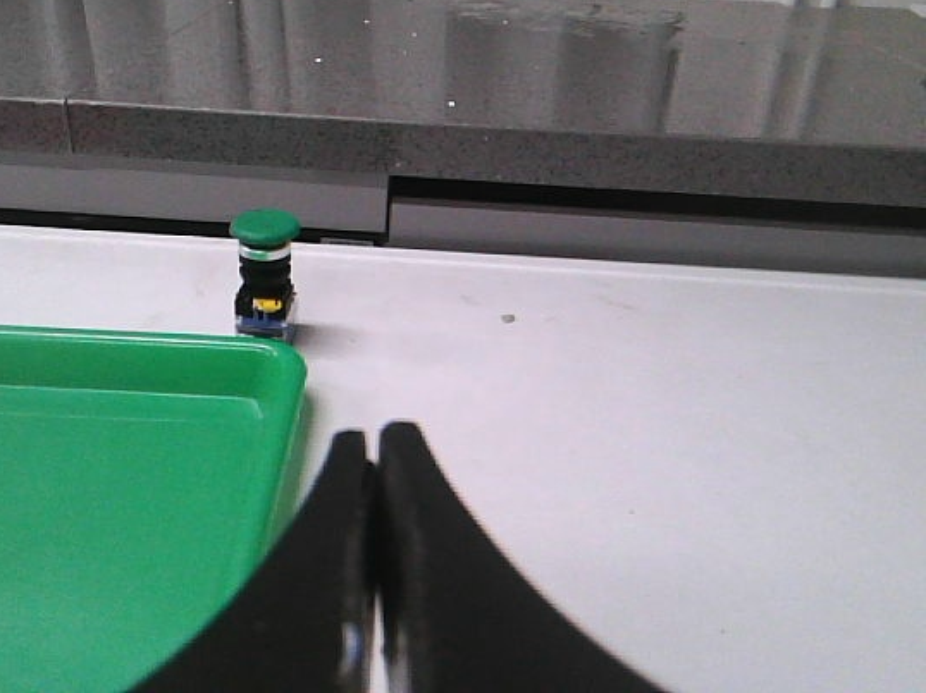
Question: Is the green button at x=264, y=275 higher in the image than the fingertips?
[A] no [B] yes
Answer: B

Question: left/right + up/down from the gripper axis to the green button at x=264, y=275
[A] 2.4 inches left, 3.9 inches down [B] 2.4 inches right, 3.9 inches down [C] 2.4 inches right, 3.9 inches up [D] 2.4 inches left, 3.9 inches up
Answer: A

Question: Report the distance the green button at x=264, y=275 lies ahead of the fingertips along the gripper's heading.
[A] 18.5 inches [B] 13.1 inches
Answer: B

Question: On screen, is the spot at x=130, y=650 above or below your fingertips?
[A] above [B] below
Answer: B

